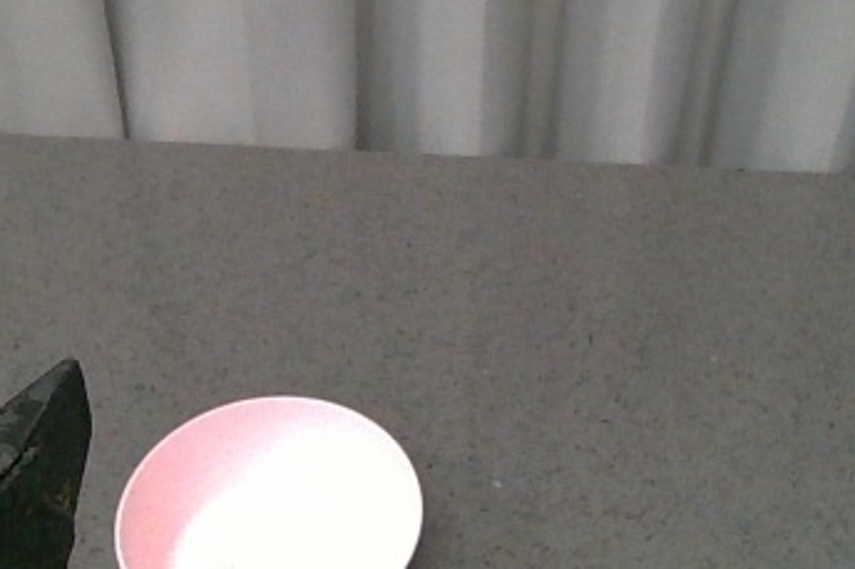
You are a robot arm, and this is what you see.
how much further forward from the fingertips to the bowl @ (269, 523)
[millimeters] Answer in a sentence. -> To be level with the bowl @ (269, 523), the gripper must still advance 226 mm.
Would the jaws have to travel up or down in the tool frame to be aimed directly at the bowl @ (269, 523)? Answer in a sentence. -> In the end effector's frame, pointing straight at the bowl @ (269, 523) requires the gripper to move down.
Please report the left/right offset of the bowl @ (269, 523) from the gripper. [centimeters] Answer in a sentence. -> The lateral offset of the bowl @ (269, 523) from the gripper fingertips is 6.4 cm left.
